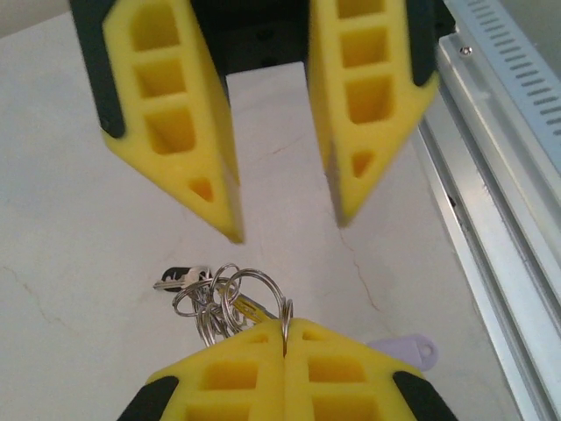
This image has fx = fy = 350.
An arm moving in from the image's left side grabs the first object it reaches horizontally. Which is it, the rail located at (500, 175) or the lilac tag located at (403, 348)?
The lilac tag
If this image were rotated a full 360 degrees, on which side of the keys located at (180, 280) would the lilac tag located at (403, 348) be, left or right?
Right
A crop window starts centred on the image; to bring it closer to the keys located at (180, 280), should it slide right or left?
Left
Does the left half of the photo contain less or more of the rail located at (500, 175) than the right half?
Less
In a y-up frame laid over the photo, is the y component of the offset vector from the keys located at (180, 280) toward the lilac tag located at (403, 348) negative or positive?
Negative
If a horizontal line swept down the image from its top edge, which would it touch first, the lilac tag located at (403, 348) or the rail located at (500, 175)?
The rail
